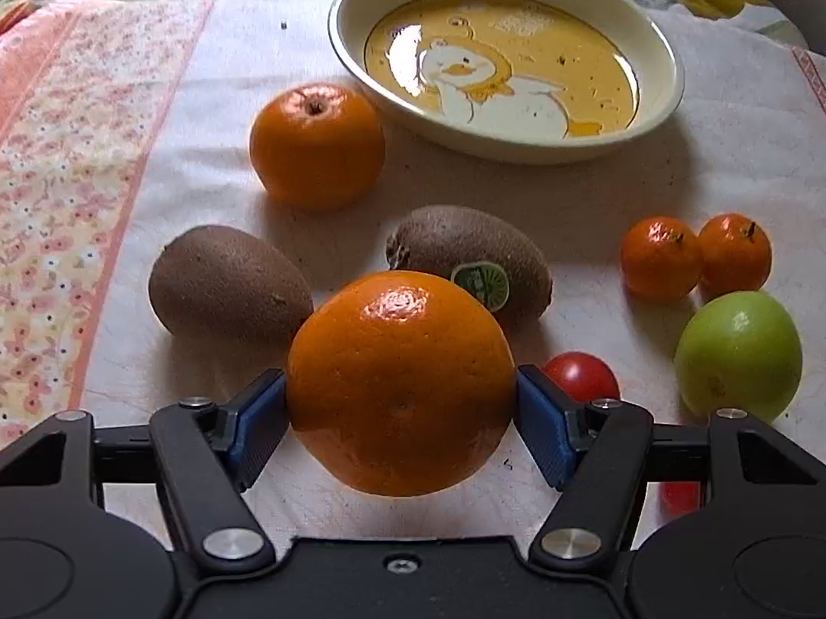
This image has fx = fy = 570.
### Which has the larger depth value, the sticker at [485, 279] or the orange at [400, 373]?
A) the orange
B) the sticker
B

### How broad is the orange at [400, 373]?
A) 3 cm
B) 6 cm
B

